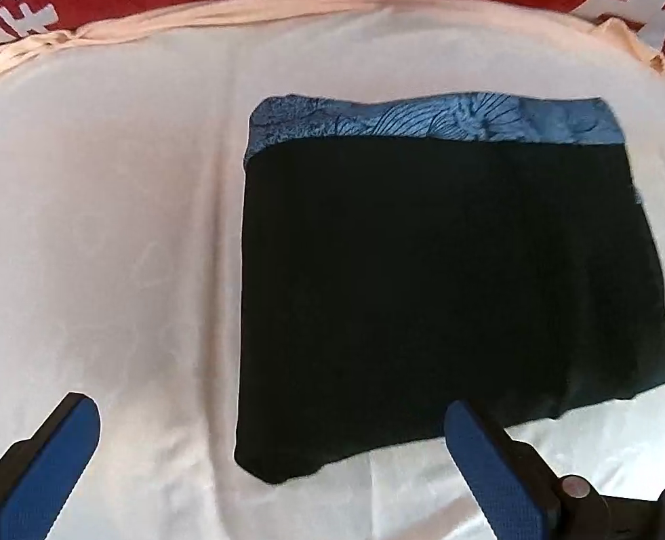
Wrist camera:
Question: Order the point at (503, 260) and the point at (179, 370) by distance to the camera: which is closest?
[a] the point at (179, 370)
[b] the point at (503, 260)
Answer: [b]

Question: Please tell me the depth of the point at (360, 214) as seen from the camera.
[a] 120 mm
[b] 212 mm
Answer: [b]

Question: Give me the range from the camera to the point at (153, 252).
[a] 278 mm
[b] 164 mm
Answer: [a]

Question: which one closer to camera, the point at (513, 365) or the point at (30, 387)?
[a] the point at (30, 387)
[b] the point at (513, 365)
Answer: [b]

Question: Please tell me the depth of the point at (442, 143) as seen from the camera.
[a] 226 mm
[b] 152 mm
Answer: [a]

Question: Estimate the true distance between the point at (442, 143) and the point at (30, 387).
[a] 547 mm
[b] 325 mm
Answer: [b]

